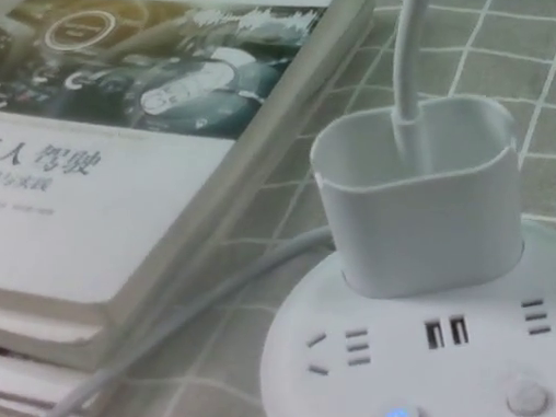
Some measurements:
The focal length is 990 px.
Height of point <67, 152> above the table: 3.7 cm
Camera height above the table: 29.5 cm
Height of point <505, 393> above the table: 2.9 cm
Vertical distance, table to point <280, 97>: 2.8 cm
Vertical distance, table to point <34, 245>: 3.7 cm
